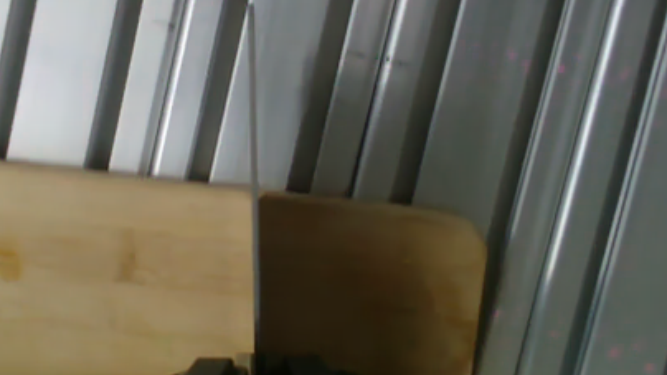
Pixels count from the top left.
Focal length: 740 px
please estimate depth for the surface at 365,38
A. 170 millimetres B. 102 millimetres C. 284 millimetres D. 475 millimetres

C. 284 millimetres

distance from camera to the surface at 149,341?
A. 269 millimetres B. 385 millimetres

A. 269 millimetres

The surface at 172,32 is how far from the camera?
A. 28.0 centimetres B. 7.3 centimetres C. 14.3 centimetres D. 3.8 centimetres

A. 28.0 centimetres

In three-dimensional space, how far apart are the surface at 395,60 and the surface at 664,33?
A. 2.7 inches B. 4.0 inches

B. 4.0 inches

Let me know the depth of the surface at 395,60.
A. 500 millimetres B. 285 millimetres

B. 285 millimetres

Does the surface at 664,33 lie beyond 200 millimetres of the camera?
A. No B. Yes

B. Yes

